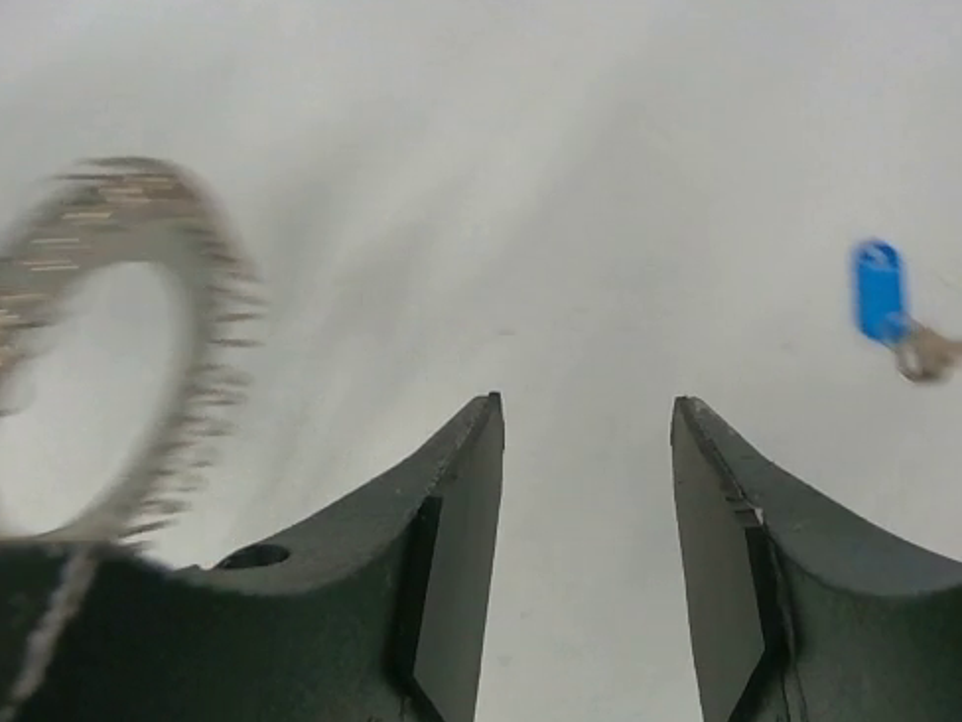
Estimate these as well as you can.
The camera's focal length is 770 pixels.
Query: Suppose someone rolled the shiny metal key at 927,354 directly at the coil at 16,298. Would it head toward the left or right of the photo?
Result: Left.
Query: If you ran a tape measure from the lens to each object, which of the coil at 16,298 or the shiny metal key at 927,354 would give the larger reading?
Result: The shiny metal key.
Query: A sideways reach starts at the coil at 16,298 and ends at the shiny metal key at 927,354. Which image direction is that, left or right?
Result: Right.
